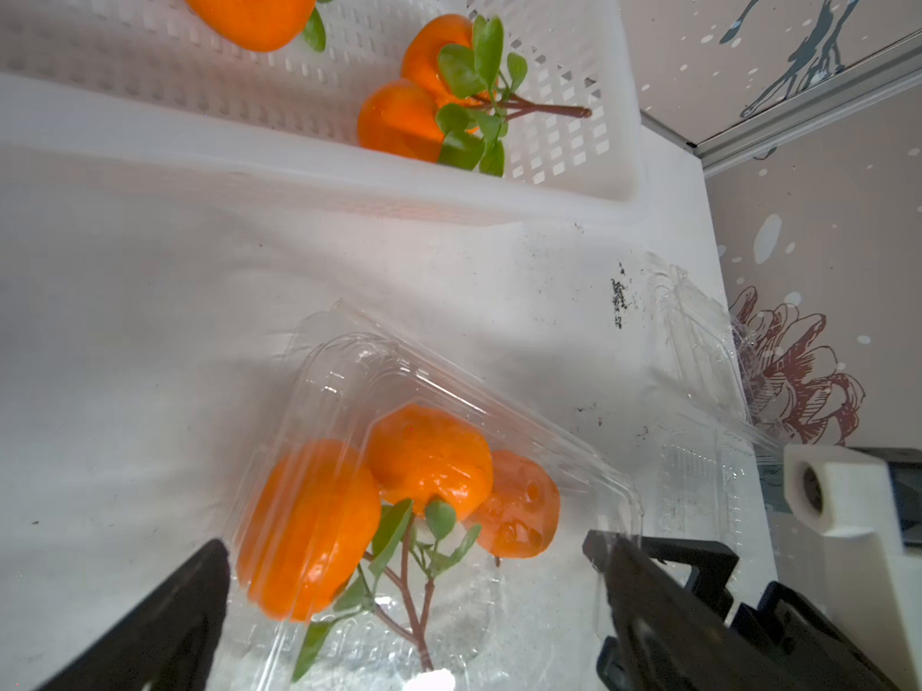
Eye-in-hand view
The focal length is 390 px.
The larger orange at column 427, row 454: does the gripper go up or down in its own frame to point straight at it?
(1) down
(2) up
(1)

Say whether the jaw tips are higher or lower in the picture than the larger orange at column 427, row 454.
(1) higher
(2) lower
(2)

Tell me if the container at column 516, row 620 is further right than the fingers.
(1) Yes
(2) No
(1)

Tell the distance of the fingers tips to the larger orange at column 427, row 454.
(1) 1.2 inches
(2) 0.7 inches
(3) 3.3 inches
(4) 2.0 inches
(3)

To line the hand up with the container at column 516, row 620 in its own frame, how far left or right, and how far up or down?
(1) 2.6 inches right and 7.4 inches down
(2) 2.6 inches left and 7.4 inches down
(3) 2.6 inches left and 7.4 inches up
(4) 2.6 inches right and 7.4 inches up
(1)

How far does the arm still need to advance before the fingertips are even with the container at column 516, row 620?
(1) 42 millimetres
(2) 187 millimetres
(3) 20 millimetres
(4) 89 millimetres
(4)

